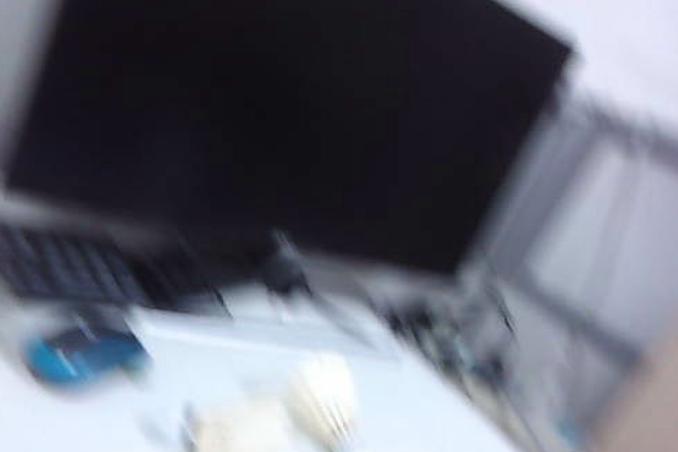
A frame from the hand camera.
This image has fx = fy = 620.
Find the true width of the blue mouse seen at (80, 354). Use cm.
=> 3.9cm
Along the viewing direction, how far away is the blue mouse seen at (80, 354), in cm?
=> 43.2cm
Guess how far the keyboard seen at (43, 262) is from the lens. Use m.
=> 0.530m
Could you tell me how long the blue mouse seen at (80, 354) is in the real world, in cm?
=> 7.6cm
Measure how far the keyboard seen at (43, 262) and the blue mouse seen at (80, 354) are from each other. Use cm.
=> 13.3cm
